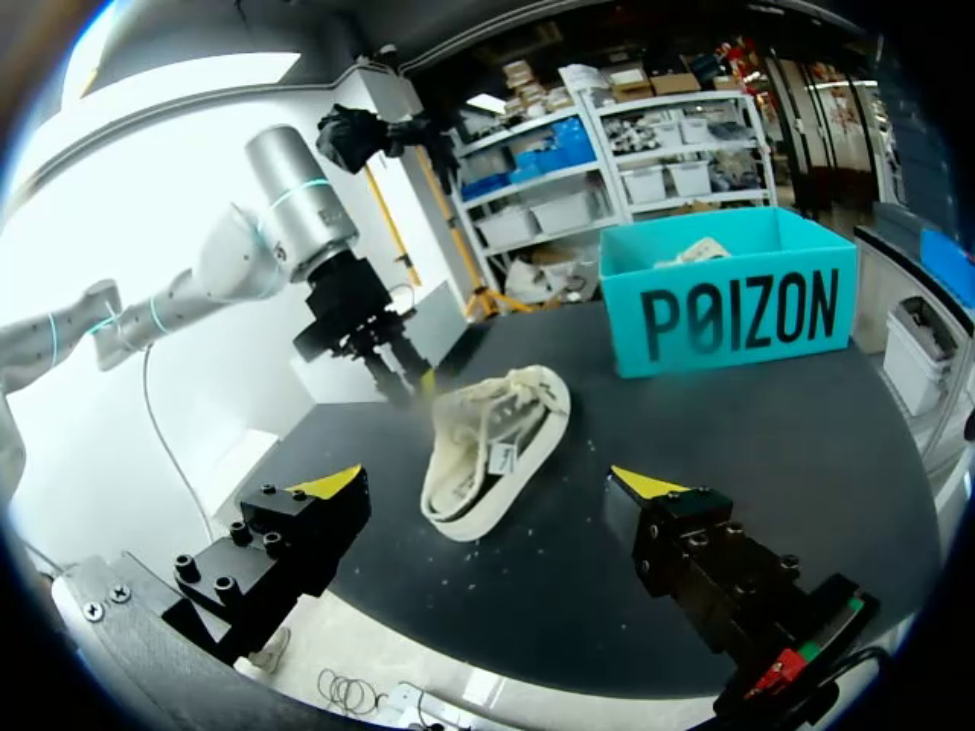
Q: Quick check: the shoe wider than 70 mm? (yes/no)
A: yes
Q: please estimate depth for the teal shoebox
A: 318 mm
